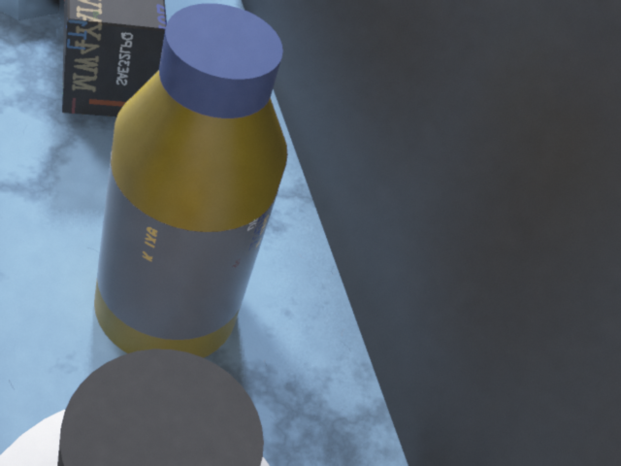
**Question:** How far into the scene is the bottle located at (x=191, y=184), counting from the camera?
a. 122 millimetres b. 233 millimetres c. 847 millimetres d. 445 millimetres
**Answer:** b

**Question:** How far away does pixel (x=145, y=445) sit from the point where this was shot?
a. 131 millimetres b. 231 millimetres c. 410 millimetres
**Answer:** a

**Question:** Range to pixel (x=37, y=180)?
a. 176 millimetres b. 331 millimetres
**Answer:** b

